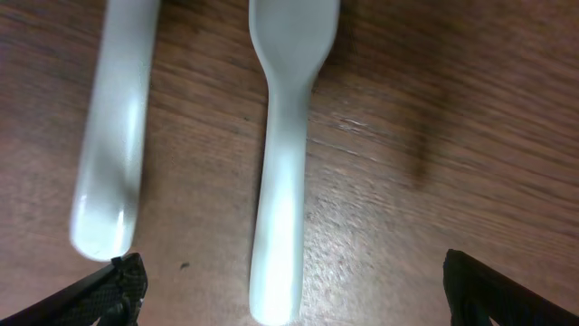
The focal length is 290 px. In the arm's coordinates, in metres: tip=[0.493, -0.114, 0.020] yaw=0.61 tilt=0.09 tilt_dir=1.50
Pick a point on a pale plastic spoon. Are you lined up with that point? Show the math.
Pale plastic spoon: at (105, 204)
Where the gripper would land: (284, 238)
Error right in the image ≈ -0.063 m
Error up in the image ≈ 0.016 m
Image right, in the arm's axes = (cos(yaw), sin(yaw)) = (cos(0.61), sin(0.61)) = (0.820, 0.573)
Image up, in the arm's axes = (-sin(yaw), cos(yaw)) = (-0.573, 0.820)
Move = error right × image right + error up × image up = -0.063 × (0.820, 0.573) + 0.016 × (-0.573, 0.820) = (-0.061, -0.023) m
Goal = tip + move = (0.493, -0.114) + (-0.061, -0.023) = (0.432, -0.137) m
Distance to move = √((-0.061)² + (-0.023)²) = 0.065 m
Lined up (within 0.02 m)? 0.065 ≥ 0.02, so no
